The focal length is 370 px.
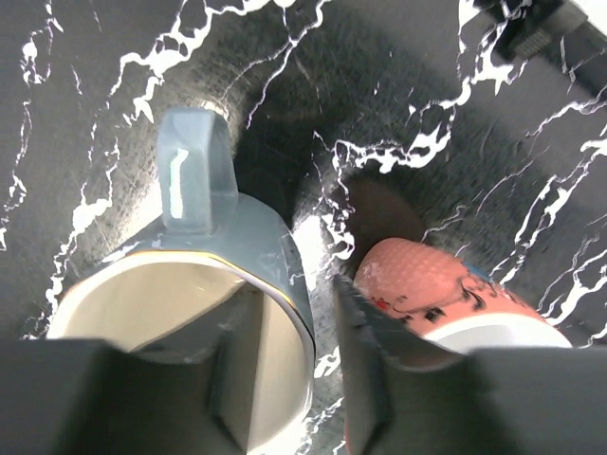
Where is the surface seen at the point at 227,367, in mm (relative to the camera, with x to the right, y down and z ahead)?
(-15, 26, 69)

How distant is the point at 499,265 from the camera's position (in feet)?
0.762

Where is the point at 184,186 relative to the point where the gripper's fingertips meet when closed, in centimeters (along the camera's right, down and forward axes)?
(-3.2, -3.2, -4.7)

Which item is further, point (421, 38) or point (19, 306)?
point (19, 306)

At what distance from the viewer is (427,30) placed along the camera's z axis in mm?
183

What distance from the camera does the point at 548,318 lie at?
9.79 inches

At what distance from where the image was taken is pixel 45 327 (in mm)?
233

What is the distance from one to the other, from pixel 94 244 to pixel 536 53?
263mm

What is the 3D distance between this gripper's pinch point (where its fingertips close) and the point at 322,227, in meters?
0.073

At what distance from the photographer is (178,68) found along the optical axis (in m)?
0.185

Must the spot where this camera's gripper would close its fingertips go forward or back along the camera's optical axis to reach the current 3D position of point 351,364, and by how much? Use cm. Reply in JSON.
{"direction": "back", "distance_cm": 5.8}

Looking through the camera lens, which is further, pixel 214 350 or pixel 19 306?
pixel 19 306

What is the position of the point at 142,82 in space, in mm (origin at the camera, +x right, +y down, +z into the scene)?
(-82, -75, 186)

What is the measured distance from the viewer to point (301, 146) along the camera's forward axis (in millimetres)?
201

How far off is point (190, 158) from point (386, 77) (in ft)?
0.428

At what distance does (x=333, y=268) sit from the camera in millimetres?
228

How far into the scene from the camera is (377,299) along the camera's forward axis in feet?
0.540

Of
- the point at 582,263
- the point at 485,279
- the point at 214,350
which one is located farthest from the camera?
the point at 582,263

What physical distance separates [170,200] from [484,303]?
0.108 meters

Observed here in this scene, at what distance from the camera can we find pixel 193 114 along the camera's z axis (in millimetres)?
106

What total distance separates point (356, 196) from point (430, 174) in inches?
1.72

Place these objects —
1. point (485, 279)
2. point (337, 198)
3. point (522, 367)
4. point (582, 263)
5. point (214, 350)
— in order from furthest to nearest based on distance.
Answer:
point (582, 263) > point (337, 198) > point (485, 279) > point (214, 350) > point (522, 367)

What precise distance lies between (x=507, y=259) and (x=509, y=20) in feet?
0.442

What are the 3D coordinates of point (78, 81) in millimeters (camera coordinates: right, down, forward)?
(-114, -75, 184)

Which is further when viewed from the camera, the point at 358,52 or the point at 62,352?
the point at 358,52

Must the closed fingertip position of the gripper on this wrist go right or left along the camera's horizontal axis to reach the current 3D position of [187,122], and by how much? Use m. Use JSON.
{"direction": "left", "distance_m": 0.031}

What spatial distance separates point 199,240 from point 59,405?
2.98 inches
